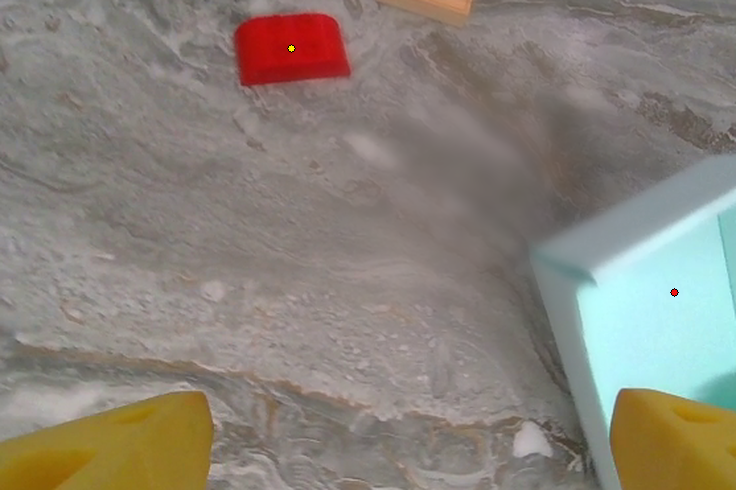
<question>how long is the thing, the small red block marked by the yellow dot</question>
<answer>About 2.4 inches.</answer>
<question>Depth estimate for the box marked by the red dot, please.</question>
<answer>That's 9.7 inches.</answer>
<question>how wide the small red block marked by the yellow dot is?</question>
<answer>roughly 1.5 inches</answer>
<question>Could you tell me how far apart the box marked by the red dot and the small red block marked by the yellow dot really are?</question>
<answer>9.3 inches or so.</answer>
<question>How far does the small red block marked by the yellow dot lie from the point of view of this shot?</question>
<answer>It's roughly 11.3 inches from the lens.</answer>
